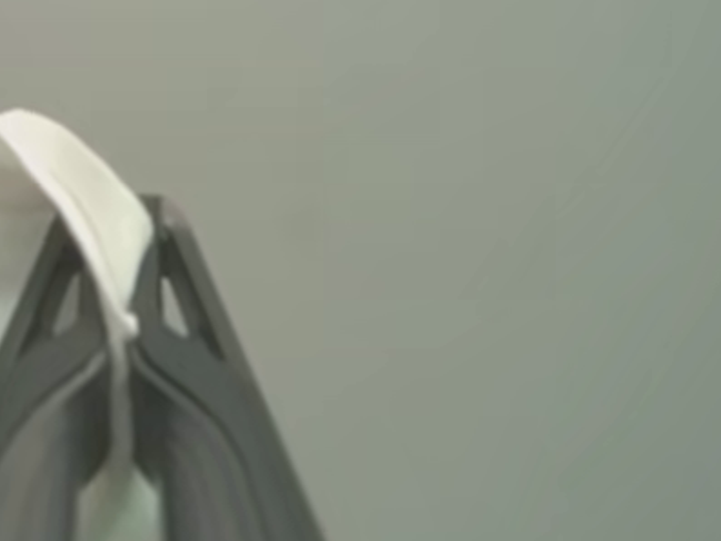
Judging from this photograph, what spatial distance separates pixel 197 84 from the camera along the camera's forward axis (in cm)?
31.7

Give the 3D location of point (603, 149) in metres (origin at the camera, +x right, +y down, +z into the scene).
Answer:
(0.085, -0.045, 0.356)

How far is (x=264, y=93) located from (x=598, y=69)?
4.67 inches

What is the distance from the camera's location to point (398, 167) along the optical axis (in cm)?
34.1

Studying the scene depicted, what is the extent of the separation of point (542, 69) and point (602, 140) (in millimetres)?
34

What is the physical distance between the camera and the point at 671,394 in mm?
389

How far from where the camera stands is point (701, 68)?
35.5cm

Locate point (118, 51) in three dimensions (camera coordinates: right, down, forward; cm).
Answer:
(-8.4, -7.8, 30.7)

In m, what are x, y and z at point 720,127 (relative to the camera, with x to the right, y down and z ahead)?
(0.125, -0.053, 0.363)

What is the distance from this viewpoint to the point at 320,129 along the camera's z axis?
33.2 cm

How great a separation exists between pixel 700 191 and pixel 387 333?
123mm

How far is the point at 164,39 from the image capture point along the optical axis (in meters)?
0.310

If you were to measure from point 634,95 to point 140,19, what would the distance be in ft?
0.588

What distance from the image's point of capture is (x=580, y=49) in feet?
1.128

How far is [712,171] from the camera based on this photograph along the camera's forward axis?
36.7 centimetres

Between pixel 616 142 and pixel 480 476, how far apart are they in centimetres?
13.8

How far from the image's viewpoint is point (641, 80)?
0.352 meters
